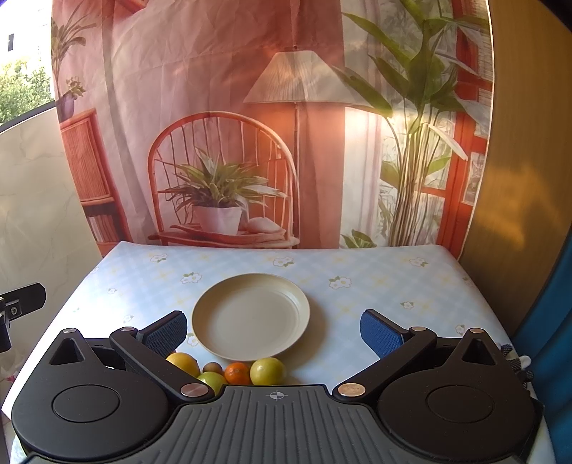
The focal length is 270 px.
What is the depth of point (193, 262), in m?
0.604
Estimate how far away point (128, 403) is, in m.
0.047
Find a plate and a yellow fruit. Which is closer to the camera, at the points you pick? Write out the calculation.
Plate: at (249, 316), depth ≈ 45.3 cm
Yellow fruit: at (267, 371), depth ≈ 31.8 cm
Comparison: 31.8 < 45.3
Closer to the camera: yellow fruit
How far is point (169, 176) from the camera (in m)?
0.662
